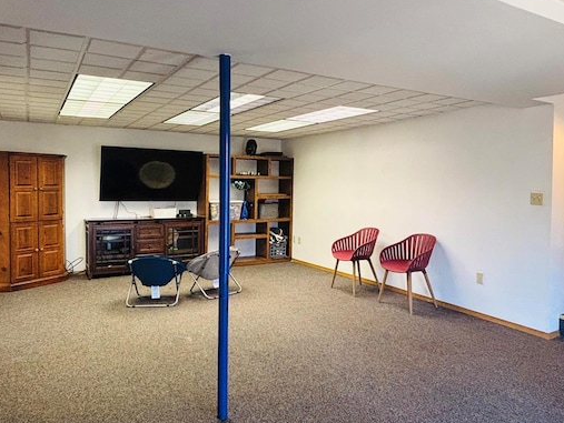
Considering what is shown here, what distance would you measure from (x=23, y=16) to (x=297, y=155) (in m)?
6.18

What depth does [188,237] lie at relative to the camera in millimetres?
7295

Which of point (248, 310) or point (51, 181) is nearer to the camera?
point (248, 310)

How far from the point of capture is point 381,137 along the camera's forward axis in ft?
20.3

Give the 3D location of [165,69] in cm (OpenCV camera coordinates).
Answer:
(-89, -109, 336)

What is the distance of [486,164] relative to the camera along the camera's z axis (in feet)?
15.8

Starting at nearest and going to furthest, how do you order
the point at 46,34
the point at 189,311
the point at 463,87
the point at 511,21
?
the point at 511,21 → the point at 46,34 → the point at 463,87 → the point at 189,311

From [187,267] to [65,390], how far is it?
2.51m

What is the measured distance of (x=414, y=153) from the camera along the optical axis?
5685 mm

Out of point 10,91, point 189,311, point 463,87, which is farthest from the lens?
point 189,311

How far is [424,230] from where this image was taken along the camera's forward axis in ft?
18.3

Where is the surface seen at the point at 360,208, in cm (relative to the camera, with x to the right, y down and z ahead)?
(120, -5, 662)

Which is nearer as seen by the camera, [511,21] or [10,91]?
[511,21]

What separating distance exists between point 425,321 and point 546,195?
1773 millimetres

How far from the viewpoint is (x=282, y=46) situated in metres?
2.56

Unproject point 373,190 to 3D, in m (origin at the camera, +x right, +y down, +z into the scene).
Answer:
(1.34, -0.31, 6.37)

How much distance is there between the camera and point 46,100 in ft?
15.4

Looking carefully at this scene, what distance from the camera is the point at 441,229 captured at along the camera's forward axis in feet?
17.5

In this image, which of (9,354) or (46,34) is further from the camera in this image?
(9,354)

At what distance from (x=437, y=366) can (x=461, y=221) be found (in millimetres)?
2083

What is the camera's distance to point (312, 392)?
3.15 m

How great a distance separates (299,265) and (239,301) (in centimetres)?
250

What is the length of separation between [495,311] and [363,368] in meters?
2.06
